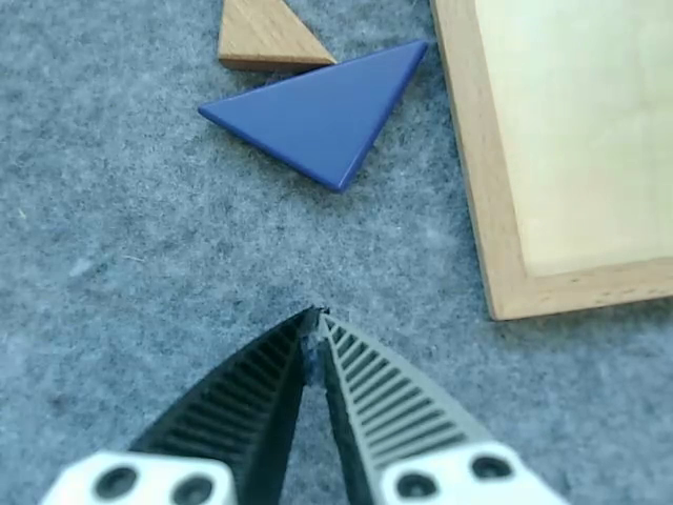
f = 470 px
1. Is the camera more than 0.3 m away from the small wooden triangle at (268, 32)? (Y/N)
N.
2. dist the point at (548, 86) to the point at (15, 104)? Answer in m. Roughly is fine. Leave out the unit.
0.16
3. Would you say the blue triangle at (321, 110) lies more than 0.088 m from where the camera is? (Y/N)
Y.
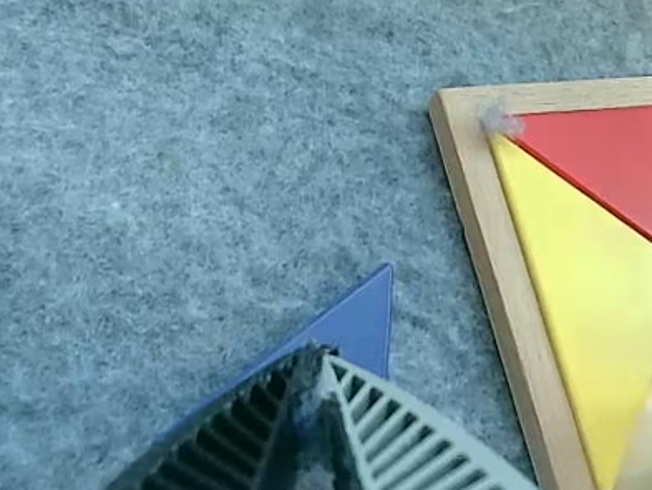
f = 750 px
4. Is the camera more than 0.09 m away from the tray at (476, 231)? (Y/N)
Y.
5. dist the tray at (476, 231) to the point at (261, 455)? Answer in m. Roughly is fine. Leave out the unit.
0.10
6. Would you say the point at (483, 394) lies more than 0.4 m from where the camera is? (Y/N)
N.
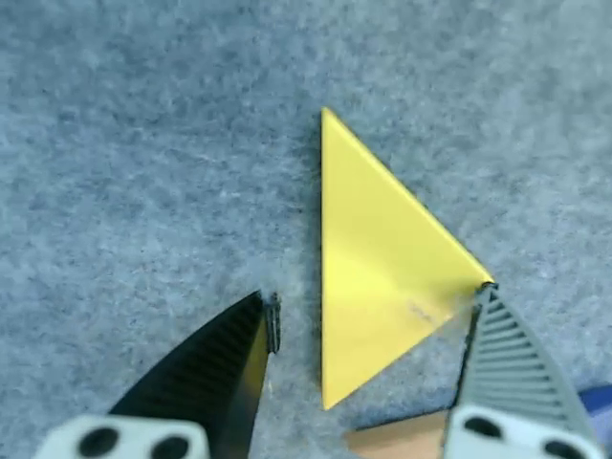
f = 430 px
7. Is the camera more than 0.2 m away from the point at (592, 144)? (Y/N)
N.
8. dist the point at (318, 43) to the point at (592, 144)? Answer in m. Roughly is fine. Leave out the unit.
0.07
9. Would you say the point at (136, 20) lies more than 0.08 m from where the camera is? (Y/N)
Y.
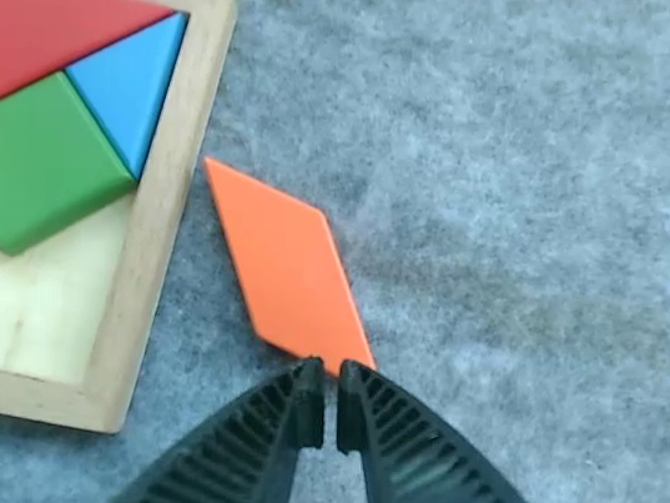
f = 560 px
10. Is the camera more than 0.09 m away from the orange parallelogram at (285, 268)? (Y/N)
Y.
11. dist the point at (9, 341) to the tray at (151, 255)? Answer in m. Roughly is fine. Leave out the unit.
0.04
12. Would you say the tray at (151, 255) lies more than 0.3 m from where the camera is? (Y/N)
N.
